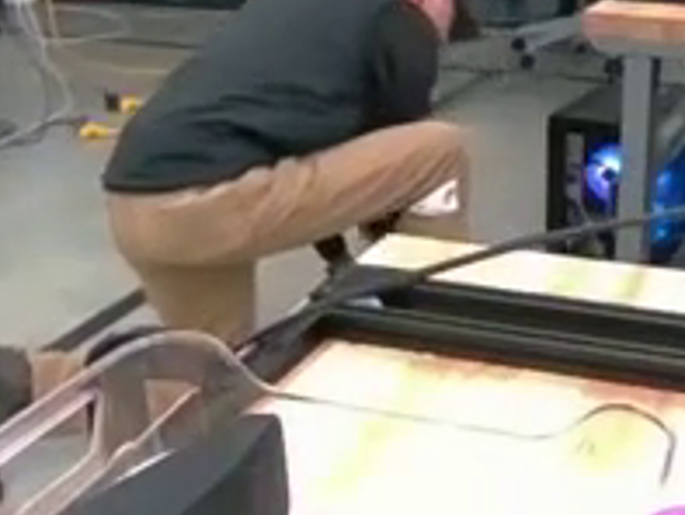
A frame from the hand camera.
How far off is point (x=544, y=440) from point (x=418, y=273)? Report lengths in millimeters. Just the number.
210
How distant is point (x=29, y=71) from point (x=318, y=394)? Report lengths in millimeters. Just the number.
4638
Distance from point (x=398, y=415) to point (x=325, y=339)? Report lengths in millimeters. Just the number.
110
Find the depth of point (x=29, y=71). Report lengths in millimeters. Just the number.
5070
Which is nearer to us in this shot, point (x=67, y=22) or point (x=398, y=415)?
point (x=398, y=415)
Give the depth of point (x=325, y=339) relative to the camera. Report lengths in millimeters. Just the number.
763
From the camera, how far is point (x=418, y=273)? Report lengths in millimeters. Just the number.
809
